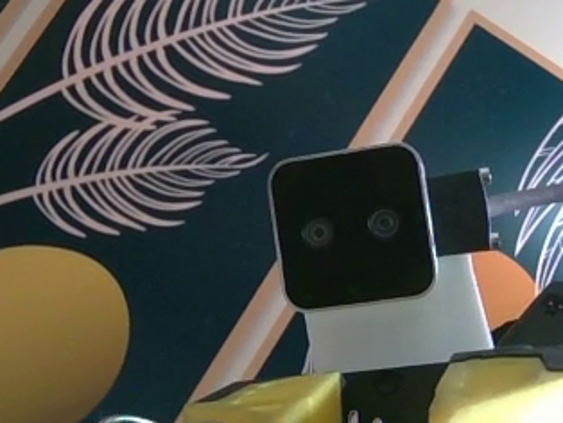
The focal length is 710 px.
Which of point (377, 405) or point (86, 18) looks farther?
point (86, 18)

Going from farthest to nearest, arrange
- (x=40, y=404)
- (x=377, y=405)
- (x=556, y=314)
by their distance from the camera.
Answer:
(x=40, y=404), (x=556, y=314), (x=377, y=405)

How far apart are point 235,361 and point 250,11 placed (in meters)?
0.34

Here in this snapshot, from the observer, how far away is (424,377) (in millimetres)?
177

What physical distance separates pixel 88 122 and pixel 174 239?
0.14m

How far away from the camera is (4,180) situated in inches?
27.24

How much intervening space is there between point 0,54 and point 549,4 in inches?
21.65

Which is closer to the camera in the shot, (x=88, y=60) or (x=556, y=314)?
(x=556, y=314)

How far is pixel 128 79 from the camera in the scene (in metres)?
0.70

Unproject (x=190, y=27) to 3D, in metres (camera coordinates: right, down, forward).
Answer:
(-0.088, -0.180, 0.706)

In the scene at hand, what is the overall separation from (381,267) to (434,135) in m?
0.54

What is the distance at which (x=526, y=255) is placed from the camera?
0.70 meters

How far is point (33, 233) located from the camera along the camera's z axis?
2.261 ft

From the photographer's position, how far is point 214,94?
702 millimetres

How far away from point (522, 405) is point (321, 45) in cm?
63.1

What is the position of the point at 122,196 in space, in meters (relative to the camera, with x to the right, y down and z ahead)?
(-0.151, -0.015, 0.694)

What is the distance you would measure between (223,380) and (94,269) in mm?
162

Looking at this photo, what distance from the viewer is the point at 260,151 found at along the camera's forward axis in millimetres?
700

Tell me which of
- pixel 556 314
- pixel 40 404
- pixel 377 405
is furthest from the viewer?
pixel 40 404

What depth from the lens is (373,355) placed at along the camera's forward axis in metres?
0.20

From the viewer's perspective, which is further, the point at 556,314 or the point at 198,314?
the point at 198,314

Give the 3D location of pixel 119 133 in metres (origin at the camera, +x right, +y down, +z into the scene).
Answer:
(-0.155, -0.075, 0.698)

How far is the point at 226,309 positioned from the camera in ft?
2.26
